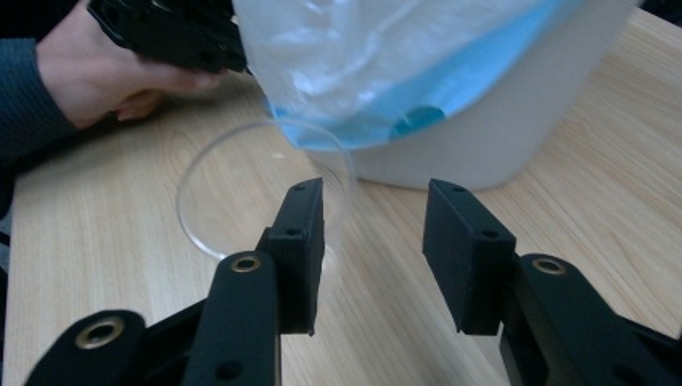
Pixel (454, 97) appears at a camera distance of 14.5 cm.
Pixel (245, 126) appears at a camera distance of 29.1 cm.
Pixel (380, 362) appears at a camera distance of 18.4 cm.
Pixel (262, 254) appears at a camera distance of 7.4 cm.
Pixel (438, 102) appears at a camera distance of 15.0 cm.
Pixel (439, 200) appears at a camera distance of 9.7 cm.
